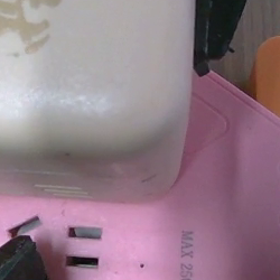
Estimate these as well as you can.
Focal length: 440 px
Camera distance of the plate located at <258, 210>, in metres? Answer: 0.099 m.
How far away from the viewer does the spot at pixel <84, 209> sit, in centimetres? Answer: 10.2 cm.
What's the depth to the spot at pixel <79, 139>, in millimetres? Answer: 49 mm.
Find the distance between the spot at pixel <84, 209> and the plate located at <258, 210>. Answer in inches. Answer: 1.6 in.
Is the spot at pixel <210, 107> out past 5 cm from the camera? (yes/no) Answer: Yes.
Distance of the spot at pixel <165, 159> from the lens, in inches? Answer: 2.5 in.
